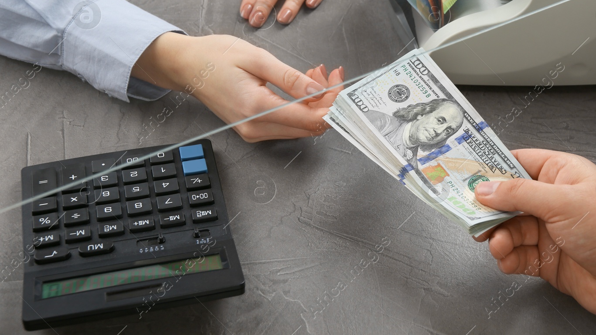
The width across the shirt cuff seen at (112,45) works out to 81 millimetres.
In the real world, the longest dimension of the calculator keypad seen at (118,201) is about 119 millimetres.
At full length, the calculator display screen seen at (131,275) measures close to 111 millimetres.
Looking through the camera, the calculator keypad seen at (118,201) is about 482 millimetres away.
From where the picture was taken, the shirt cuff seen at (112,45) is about 567 millimetres away.
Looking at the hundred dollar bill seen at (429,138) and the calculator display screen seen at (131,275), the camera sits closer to the calculator display screen.
